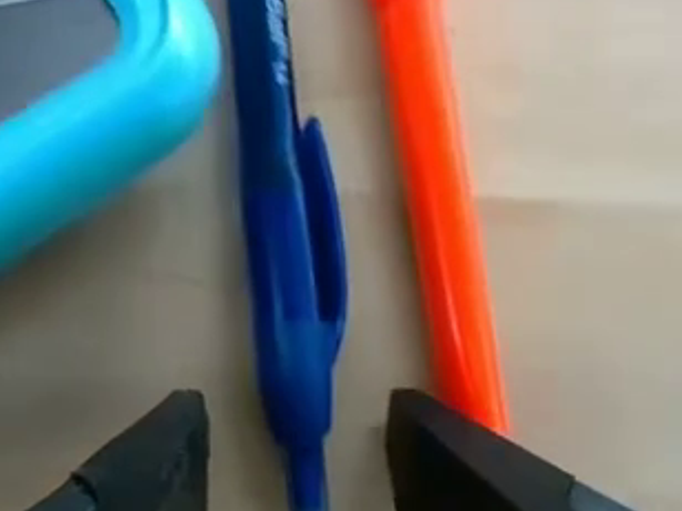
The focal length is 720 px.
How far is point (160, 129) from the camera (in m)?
0.087
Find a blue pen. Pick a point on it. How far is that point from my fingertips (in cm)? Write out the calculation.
Where the fingertips would meet: at (310, 425), depth ≈ 11.0 cm
Blue pen: at (286, 171), depth ≈ 10.9 cm
Forward = object depth − fingertip depth = 10.9 − 11.0 = -0.1 cm
Right of the fingertips ≈ -0.4 cm
Down from the fingertips ≈ -3.9 cm
Distance = √(forward² + right² + down²) = √((-0.1)² + (-0.4)² + (-3.9)²) = 3.9 cm
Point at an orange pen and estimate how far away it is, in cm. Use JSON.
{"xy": [408, 43], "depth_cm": 11.6}
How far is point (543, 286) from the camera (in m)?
0.119
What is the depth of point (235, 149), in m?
0.118
